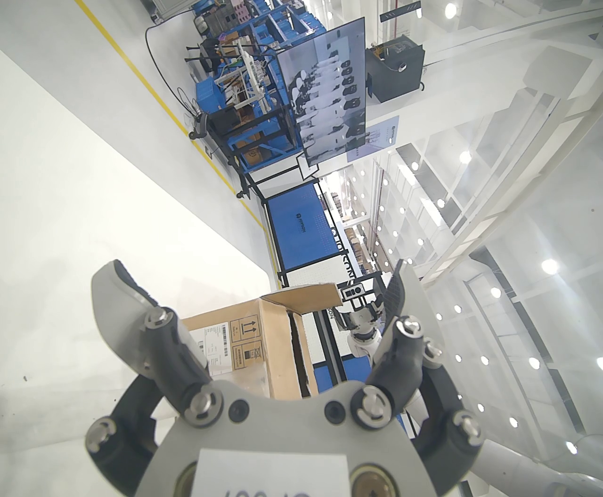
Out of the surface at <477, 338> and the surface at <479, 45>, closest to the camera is the surface at <479, 45>.
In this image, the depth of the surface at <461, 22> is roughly 3.5m.
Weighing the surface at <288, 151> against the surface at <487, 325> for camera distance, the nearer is the surface at <288, 151>.
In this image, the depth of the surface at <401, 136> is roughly 3.7m.
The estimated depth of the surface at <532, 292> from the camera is 3.5m.
